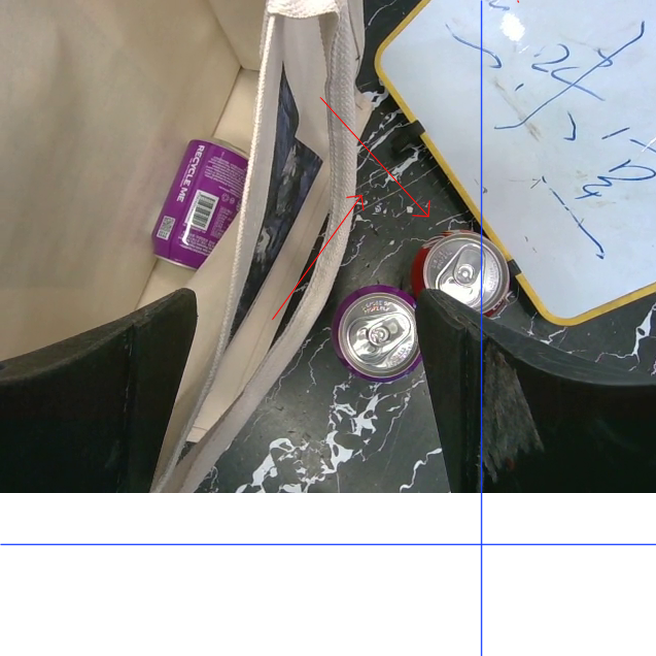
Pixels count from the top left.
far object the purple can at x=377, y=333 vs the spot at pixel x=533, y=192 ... the spot at pixel x=533, y=192
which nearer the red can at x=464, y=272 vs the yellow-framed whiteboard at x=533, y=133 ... the red can
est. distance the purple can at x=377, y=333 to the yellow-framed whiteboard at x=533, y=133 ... 0.21m
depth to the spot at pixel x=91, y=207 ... 0.29m
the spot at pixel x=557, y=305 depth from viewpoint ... 0.33m
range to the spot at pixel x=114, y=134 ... 0.29m
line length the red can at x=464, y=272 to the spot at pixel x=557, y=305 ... 0.12m
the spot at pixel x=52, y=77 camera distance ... 0.23m
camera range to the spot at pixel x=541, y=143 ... 0.32m
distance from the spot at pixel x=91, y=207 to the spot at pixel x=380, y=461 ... 0.31m
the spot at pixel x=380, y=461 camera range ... 0.35m
